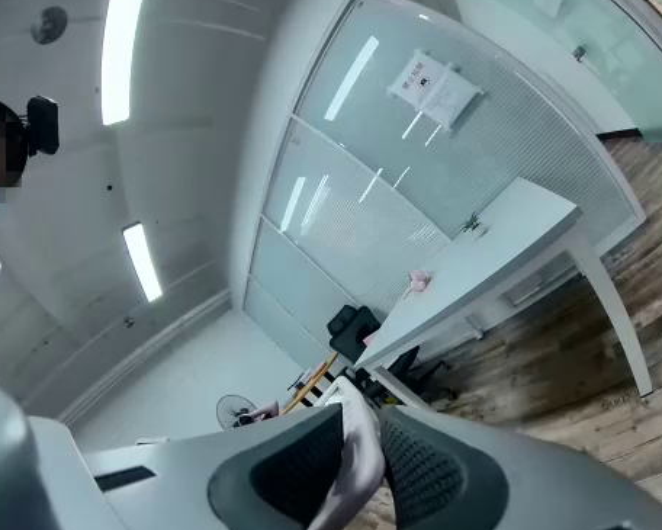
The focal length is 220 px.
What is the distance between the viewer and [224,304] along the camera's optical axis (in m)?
4.079

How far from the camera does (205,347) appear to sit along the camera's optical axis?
11.599ft

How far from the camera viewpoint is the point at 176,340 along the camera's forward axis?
3.470 metres

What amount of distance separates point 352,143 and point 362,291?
134.7cm

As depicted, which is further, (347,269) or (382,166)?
(347,269)

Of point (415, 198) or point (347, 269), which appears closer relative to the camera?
point (415, 198)

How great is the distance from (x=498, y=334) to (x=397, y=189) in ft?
4.490

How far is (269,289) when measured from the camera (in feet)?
10.353

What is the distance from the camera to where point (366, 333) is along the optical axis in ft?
6.290

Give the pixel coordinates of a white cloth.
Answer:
(337, 492)

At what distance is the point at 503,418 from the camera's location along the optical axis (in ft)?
2.472

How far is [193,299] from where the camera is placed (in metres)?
3.859

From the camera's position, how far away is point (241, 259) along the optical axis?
10.526 feet

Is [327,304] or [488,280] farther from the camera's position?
[327,304]

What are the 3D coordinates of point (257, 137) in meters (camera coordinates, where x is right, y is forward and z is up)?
(-0.775, 2.151, 1.334)

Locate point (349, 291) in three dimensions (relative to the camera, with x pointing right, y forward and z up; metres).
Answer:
(0.188, 2.280, -0.273)

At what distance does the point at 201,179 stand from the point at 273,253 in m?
1.582

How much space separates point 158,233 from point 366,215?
116.50 inches
